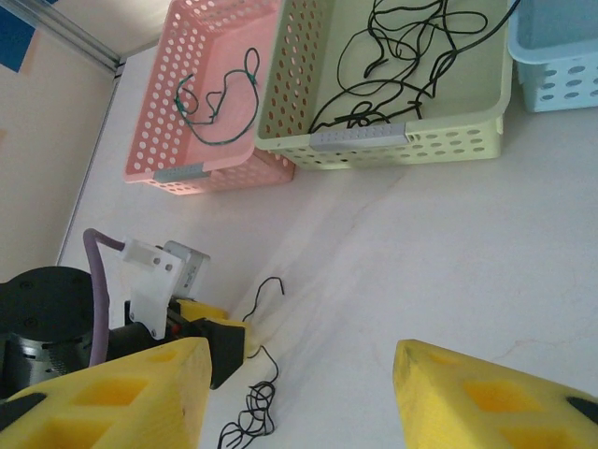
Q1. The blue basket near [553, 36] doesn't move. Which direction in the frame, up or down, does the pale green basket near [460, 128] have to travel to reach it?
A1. up

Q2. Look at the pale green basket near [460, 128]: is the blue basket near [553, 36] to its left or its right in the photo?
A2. right

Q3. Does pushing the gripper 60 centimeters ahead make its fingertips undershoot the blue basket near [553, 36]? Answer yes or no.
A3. no

